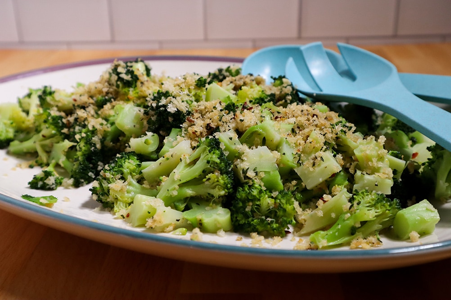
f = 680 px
Measured in 3D, the distance from the broccoli floret located at <359, 219> to the surface at <144, 123> is 16 cm.
The estimated depth of the broccoli floret located at <359, 219> from the camera is 37 cm.
In this image, the depth of the surface at <1, 252> is roughly 40 cm.
The surface at <300, 227> lies at roughly 38 cm from the camera.
Measured from the camera, the surface at <144, 123> is 45 cm away.
As the crow flies, the surface at <220, 124> to the surface at <300, 227> is 8 cm.
